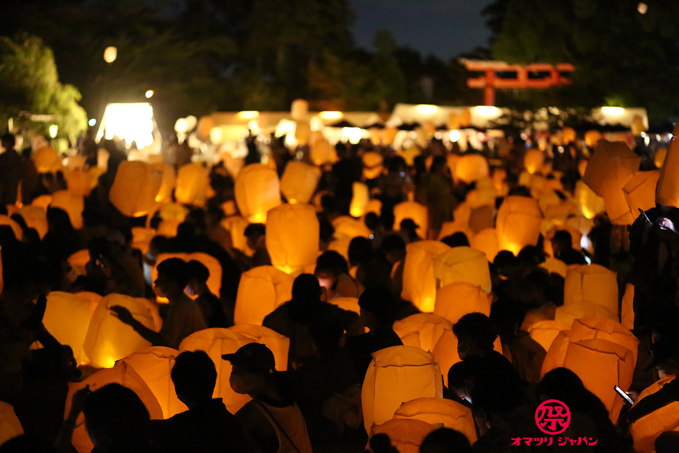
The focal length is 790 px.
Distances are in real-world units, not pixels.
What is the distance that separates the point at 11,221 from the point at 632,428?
5.15 metres

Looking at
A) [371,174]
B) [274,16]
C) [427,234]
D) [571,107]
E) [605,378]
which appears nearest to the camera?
[605,378]

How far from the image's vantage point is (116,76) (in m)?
23.9

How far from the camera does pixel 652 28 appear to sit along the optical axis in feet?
95.2

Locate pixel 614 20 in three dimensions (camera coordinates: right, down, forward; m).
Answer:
(10.35, -7.75, 29.78)

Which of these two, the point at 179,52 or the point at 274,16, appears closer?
the point at 179,52

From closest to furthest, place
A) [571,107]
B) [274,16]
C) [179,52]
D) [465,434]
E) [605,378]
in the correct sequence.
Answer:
[465,434] < [605,378] < [571,107] < [179,52] < [274,16]

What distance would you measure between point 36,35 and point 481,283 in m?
17.5

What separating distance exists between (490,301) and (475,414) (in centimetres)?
217

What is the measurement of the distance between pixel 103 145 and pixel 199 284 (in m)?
9.57

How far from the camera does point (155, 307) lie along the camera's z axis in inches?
210

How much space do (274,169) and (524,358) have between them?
4.31 m

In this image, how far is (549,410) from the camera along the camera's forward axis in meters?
2.97

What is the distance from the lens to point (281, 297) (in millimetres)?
5066

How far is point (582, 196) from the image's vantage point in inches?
361

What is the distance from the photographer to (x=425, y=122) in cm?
2567

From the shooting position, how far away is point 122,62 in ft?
79.0

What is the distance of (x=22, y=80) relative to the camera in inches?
642

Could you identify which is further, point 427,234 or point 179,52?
point 179,52

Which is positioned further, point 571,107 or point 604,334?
point 571,107

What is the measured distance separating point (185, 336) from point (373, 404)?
4.47ft

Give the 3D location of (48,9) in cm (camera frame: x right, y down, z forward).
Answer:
(-777, -579, 2111)

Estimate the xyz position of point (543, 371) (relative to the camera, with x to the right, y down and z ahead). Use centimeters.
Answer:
(104, 74, 402)
